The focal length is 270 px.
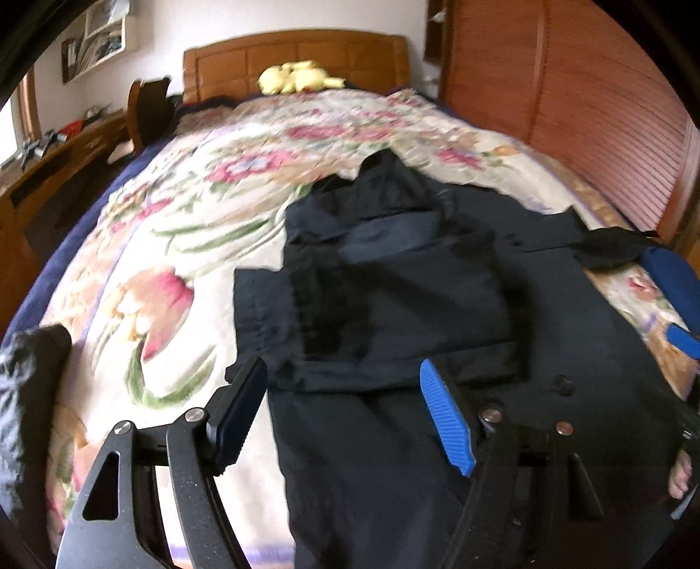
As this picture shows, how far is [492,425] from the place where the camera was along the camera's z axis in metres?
0.064

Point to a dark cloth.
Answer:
(26, 394)

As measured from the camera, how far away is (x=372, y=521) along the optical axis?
4.49 inches

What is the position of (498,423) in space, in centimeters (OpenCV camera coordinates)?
(4.7, 3.9, 6.5)

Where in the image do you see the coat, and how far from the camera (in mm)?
(416, 307), 195 mm

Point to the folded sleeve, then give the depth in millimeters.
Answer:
(394, 315), 195 millimeters

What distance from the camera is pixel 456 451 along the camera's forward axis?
67 millimetres

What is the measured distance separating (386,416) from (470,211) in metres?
0.320

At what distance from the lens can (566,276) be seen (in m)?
0.264

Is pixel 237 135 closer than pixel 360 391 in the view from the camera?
No

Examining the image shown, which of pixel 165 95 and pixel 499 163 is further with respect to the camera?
pixel 165 95

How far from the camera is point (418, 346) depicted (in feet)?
0.599

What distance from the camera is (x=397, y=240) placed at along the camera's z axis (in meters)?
0.241

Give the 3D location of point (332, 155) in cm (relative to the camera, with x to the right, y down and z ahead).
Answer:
(-2.1, -30.5, 54.1)

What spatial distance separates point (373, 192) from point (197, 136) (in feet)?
2.672

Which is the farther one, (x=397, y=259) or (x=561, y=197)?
(x=561, y=197)

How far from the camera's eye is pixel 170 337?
216mm

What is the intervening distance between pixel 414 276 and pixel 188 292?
0.748ft

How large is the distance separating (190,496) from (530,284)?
0.336 metres

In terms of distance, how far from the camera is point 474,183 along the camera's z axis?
458 millimetres
